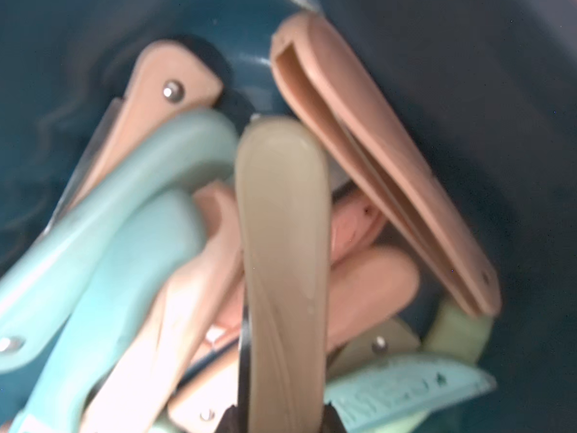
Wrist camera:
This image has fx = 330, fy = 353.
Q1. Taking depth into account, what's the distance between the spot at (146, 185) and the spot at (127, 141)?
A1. 1.5 cm.

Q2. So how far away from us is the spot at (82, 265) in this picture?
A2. 9.3 cm.

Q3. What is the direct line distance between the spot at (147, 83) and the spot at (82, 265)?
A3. 5.2 cm.

